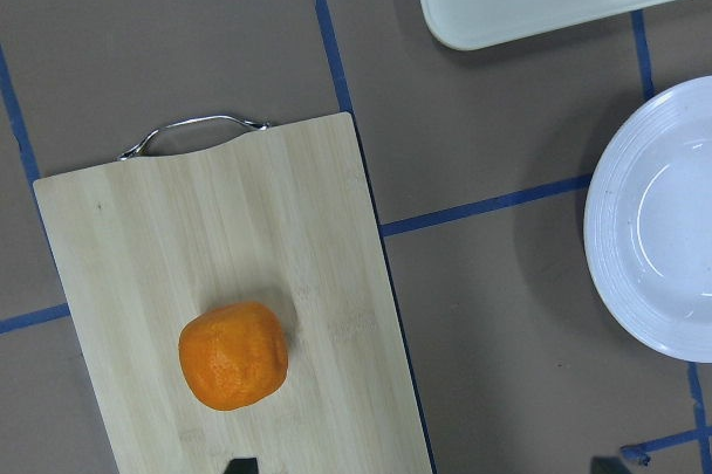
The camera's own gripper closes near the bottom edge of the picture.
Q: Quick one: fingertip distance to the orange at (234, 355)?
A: The straight-line distance between the gripper tips and the orange at (234, 355) is 8.8 in.
